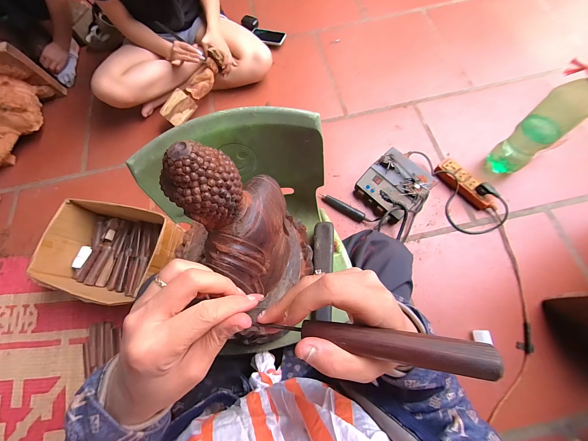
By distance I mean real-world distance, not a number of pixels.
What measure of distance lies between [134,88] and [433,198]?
105.5 cm

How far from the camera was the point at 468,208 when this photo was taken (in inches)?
29.77

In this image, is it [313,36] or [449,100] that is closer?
[449,100]

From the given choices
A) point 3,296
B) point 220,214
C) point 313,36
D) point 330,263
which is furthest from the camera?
point 313,36

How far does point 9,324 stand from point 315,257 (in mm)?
949

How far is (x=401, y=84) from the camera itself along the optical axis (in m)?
0.926

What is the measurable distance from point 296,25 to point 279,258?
1.188 m

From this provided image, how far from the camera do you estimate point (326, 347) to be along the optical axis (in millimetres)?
161

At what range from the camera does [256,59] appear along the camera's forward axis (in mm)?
888

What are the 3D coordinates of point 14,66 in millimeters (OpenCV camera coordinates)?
(-979, -538, 876)

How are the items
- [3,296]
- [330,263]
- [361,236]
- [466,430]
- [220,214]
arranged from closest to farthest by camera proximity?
[220,214]
[466,430]
[330,263]
[361,236]
[3,296]

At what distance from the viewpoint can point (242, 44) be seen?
2.871 ft

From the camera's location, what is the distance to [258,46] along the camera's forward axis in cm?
88.6

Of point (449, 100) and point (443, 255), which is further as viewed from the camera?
point (449, 100)

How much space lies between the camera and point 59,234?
69.8 centimetres

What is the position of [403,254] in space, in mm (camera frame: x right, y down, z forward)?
(229, 70, 525)

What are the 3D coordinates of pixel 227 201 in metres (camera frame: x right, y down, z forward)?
(-0.050, -0.015, 0.189)

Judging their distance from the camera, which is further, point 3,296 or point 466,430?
point 3,296

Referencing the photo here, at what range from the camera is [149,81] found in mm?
860

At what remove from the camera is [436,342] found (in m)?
0.154

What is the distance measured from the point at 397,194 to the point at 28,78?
1359mm

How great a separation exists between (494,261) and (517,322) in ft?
0.516

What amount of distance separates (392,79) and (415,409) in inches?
40.30
